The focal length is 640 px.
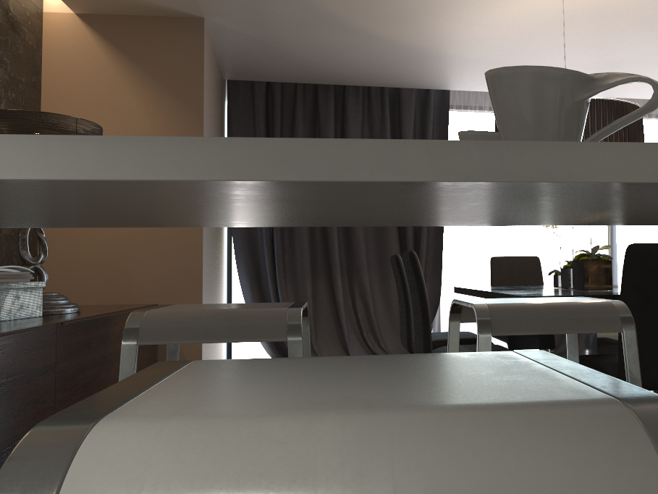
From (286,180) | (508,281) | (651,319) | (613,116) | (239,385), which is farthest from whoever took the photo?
(508,281)

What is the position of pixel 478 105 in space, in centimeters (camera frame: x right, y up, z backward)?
(147, 139, -611)

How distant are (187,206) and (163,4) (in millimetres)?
3552

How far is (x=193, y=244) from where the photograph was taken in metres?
4.12

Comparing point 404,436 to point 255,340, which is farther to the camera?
point 255,340

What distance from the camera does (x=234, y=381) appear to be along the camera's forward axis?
0.45 meters

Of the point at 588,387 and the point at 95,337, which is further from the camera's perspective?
the point at 95,337

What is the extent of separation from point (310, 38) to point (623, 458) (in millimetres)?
4459

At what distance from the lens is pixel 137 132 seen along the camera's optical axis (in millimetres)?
4155

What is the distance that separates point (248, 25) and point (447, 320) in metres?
3.22

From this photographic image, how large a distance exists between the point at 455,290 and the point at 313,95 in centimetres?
259

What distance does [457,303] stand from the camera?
1525 millimetres

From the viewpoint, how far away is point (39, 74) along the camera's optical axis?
4.14 m

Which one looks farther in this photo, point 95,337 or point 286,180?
point 95,337

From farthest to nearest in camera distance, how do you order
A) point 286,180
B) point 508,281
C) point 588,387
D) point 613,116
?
point 508,281
point 613,116
point 286,180
point 588,387

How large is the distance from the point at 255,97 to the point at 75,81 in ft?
6.04

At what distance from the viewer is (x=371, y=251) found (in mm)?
5862

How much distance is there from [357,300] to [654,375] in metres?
3.61

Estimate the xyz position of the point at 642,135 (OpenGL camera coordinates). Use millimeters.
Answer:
(1634, 581, -3139)

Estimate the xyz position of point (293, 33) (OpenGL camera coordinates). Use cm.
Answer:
(-24, 146, -440)

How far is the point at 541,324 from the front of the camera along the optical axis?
4.26 feet

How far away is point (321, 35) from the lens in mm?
4421

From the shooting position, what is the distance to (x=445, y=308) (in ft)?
19.8
